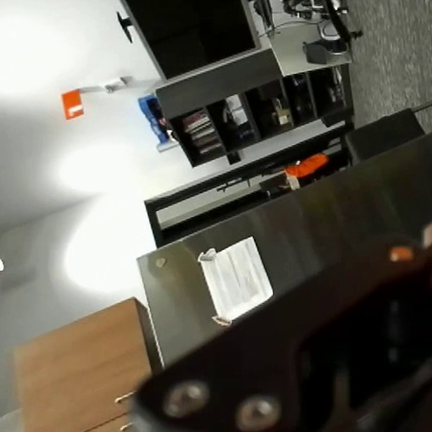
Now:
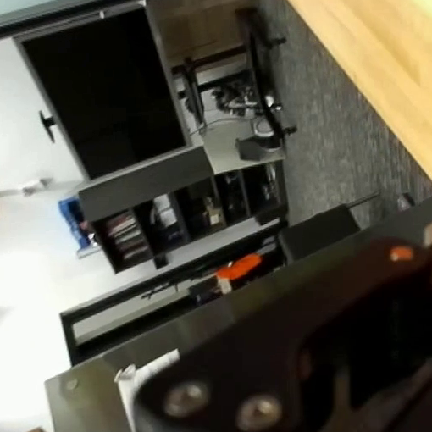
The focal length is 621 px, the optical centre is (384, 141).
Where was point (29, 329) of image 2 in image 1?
[118, 214]
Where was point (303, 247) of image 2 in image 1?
[368, 149]
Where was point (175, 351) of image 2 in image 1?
[250, 240]
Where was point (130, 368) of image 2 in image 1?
[210, 251]
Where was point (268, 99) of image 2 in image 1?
[335, 2]
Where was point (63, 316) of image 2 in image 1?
[147, 203]
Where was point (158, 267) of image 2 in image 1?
[232, 162]
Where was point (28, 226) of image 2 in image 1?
[112, 121]
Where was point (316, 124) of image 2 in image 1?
[382, 28]
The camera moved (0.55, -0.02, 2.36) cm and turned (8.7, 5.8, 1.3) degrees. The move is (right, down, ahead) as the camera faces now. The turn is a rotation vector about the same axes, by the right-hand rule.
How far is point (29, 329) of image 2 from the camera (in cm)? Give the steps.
Same point in image 1: (118, 214)
Lens distortion: small
Without the rotation = (118, 214) rotated by (-8.7, -5.8, -1.3) degrees = (33, 326)
Disparity in x = 33 - 29 = 4 px, too small to triangulate
Depth by eye ≈ 479.0 cm
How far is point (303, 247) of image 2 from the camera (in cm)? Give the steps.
Same point in image 1: (368, 149)
Lens distortion: small
Without the rotation = (368, 149) rotated by (-8.7, -5.8, -1.3) degrees = (305, 246)
Disparity in x = 305 - 303 = 2 px, too small to triangulate
Depth by eye ≈ 338.9 cm
